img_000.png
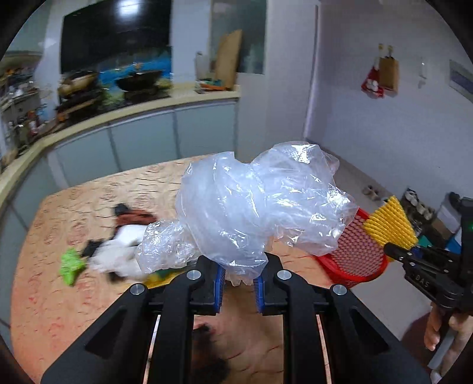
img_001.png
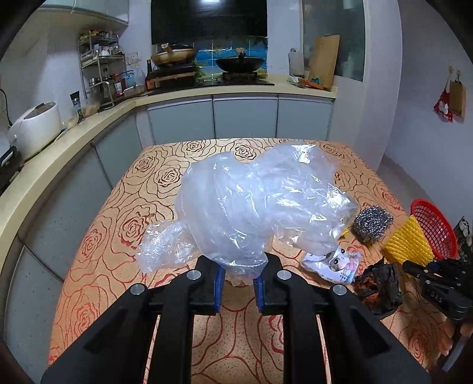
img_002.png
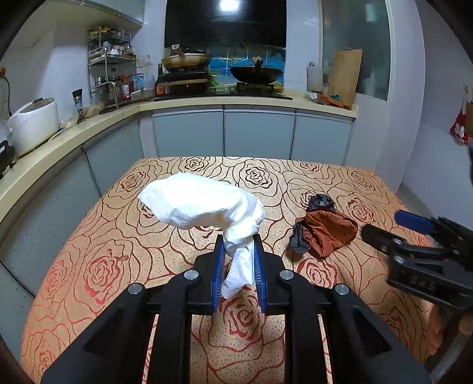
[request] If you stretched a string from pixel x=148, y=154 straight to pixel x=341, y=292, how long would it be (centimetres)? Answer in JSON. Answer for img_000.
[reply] {"value_cm": 104.7}
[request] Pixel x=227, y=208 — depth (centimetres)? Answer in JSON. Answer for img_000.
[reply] {"value_cm": 9.1}
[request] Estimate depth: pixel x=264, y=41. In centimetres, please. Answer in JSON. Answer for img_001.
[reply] {"value_cm": 104.7}
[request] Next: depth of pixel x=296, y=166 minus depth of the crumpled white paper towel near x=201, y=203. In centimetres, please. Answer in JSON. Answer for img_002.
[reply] {"value_cm": 29.8}
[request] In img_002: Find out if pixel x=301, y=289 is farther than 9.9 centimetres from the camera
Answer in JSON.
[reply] {"value": false}
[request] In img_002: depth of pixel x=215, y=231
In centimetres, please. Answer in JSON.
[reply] {"value_cm": 23.9}
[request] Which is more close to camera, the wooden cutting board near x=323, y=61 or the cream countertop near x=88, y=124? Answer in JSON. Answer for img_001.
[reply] {"value": "cream countertop"}
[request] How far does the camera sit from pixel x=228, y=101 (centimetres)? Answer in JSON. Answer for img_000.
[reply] {"value_cm": 97.1}
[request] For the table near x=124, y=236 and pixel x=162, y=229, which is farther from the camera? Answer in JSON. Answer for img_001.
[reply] {"value": "table near x=124, y=236"}
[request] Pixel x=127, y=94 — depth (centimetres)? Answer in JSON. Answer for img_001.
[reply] {"value_cm": 92.9}
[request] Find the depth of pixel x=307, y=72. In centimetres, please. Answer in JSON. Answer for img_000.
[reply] {"value_cm": 76.5}
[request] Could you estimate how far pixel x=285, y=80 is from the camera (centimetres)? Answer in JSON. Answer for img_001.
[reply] {"value_cm": 120.4}
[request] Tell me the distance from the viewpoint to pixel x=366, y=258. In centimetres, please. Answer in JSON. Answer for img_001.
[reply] {"value_cm": 21.1}
